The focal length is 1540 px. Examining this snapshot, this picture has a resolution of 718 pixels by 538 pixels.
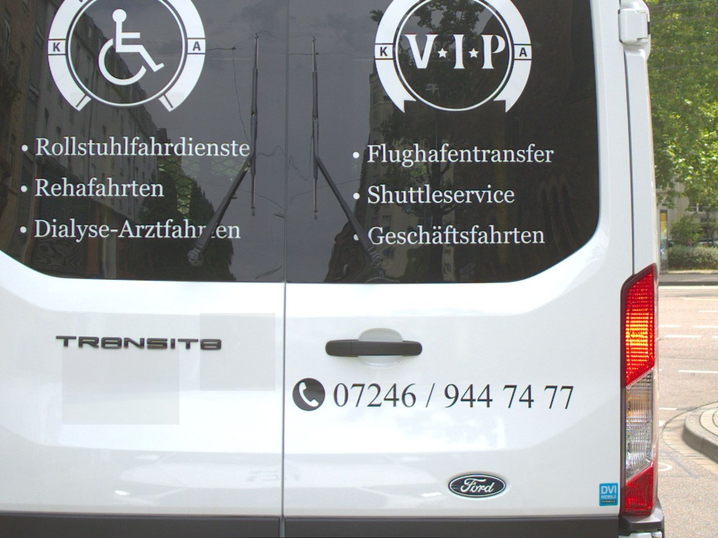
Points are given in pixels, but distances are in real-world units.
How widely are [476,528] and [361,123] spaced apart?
103 cm

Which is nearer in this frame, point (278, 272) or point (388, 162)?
point (278, 272)

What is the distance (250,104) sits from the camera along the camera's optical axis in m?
3.75

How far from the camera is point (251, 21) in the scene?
3.80 meters

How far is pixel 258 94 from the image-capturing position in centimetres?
372

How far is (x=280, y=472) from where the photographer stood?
3724mm

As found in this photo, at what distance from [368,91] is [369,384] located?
2.32 feet

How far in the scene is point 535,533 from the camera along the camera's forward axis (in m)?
3.79

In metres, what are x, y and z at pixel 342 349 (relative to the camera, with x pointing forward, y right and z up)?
(3.79, -0.04, -0.20)

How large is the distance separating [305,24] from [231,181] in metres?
0.43

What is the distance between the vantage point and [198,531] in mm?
3740

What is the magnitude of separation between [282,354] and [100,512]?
58cm

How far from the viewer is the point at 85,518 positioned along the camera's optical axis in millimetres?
3703

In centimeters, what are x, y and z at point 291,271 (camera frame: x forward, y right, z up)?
(383, -17, -1)

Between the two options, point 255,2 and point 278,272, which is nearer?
point 278,272

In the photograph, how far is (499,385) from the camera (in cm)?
381

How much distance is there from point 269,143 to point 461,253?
0.55 m

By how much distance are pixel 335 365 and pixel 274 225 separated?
0.37 m

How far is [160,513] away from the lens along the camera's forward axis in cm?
369

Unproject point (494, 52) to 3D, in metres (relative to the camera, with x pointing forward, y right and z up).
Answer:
(3.97, 0.35, 0.56)
